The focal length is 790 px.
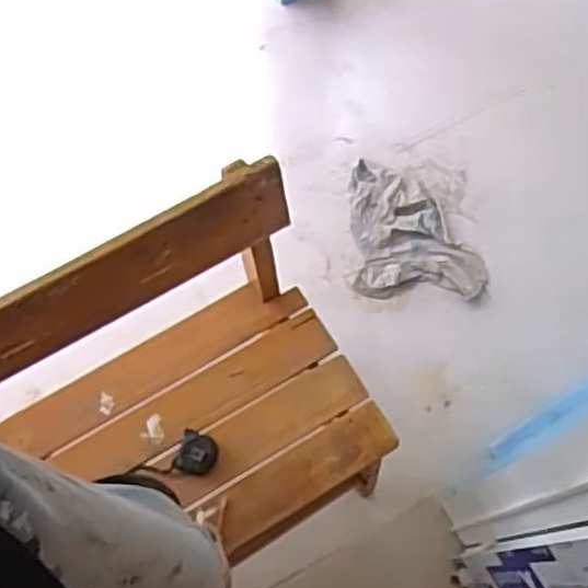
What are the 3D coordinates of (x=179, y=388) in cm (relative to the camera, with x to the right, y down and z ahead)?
(-20.1, 16.5, 137.4)

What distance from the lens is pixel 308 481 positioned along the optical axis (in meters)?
1.306

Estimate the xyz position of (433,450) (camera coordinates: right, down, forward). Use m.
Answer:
(0.308, 0.347, 1.731)

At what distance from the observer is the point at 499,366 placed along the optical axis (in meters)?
1.776

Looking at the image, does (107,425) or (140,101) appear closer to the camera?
(107,425)

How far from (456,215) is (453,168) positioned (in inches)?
4.81

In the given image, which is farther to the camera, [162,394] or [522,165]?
[522,165]

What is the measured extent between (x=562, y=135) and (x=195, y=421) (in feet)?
4.307

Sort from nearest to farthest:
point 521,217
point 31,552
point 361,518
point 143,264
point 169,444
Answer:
point 31,552
point 143,264
point 169,444
point 361,518
point 521,217

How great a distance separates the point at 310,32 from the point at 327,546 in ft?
4.388

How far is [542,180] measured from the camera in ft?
6.751

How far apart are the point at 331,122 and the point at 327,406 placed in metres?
0.975

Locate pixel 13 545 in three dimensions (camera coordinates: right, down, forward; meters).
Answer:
(-0.203, 0.182, 0.565)

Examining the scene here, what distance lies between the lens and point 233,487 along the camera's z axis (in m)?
1.287

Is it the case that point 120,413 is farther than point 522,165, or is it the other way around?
point 522,165

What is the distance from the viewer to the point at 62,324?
110.4cm

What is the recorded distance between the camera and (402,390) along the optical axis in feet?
5.890

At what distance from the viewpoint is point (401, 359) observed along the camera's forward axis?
71.56 inches

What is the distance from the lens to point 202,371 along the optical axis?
1391 millimetres

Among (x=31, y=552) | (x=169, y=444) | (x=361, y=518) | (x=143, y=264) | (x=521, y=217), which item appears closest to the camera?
(x=31, y=552)

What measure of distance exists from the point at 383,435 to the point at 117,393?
0.473 metres

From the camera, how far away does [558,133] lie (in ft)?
6.850

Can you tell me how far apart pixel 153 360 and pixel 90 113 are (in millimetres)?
949
